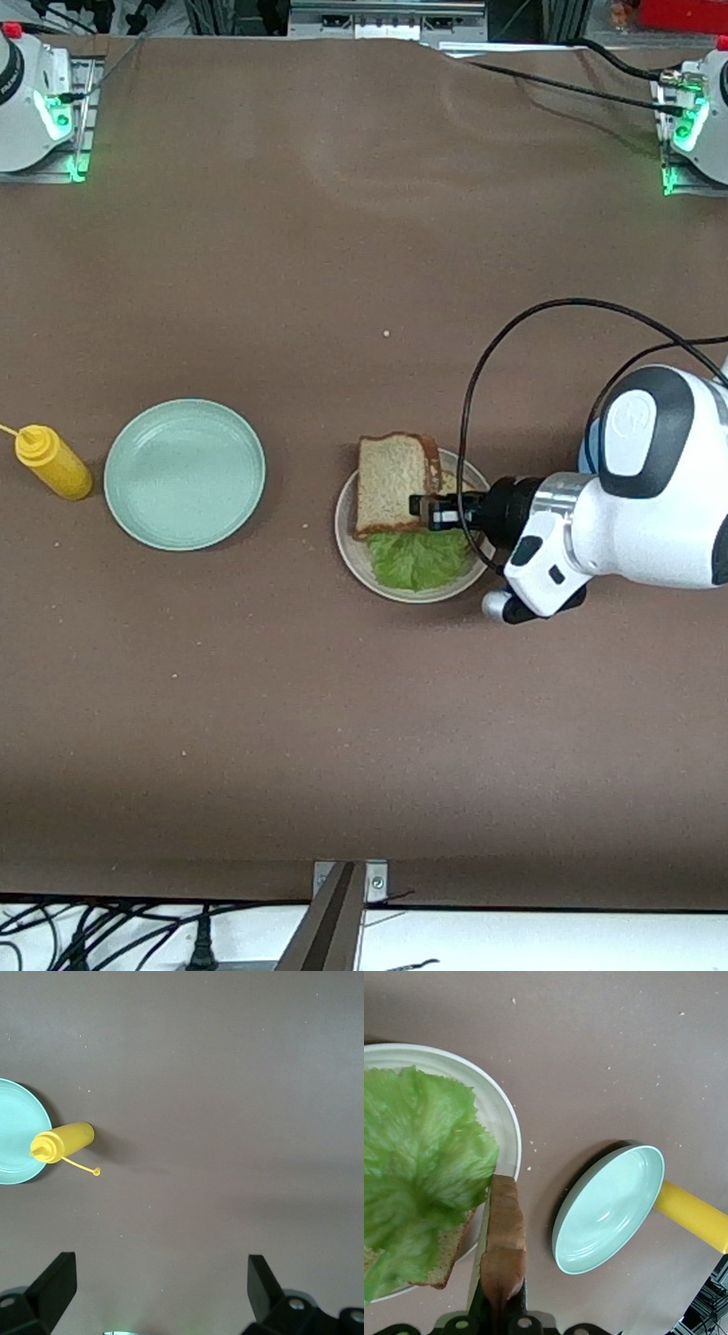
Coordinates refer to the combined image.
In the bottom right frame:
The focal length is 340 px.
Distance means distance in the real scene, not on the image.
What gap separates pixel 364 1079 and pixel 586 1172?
0.264m

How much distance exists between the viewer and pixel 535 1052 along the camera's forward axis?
279 mm

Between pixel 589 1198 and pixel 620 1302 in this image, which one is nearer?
pixel 589 1198

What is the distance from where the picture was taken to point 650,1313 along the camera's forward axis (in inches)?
39.25

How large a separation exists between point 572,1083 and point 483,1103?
107mm

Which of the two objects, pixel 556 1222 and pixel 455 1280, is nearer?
pixel 455 1280

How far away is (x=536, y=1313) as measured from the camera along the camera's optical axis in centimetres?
12.5

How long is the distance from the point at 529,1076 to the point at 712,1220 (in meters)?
0.355

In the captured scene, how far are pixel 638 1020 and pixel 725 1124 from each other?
1.256 ft

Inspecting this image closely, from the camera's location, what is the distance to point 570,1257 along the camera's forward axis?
1.507 feet

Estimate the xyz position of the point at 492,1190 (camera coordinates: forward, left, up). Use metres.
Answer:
(0.188, 0.030, -0.021)

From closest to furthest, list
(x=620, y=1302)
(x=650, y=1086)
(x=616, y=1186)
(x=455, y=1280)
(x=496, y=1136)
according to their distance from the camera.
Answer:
1. (x=496, y=1136)
2. (x=455, y=1280)
3. (x=650, y=1086)
4. (x=616, y=1186)
5. (x=620, y=1302)

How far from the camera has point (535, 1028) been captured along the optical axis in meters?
0.269

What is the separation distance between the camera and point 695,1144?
59.1 centimetres

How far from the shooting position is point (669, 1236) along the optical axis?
74.7cm

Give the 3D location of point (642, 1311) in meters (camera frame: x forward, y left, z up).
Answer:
(0.923, -0.261, -0.432)

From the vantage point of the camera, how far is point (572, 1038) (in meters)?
0.299
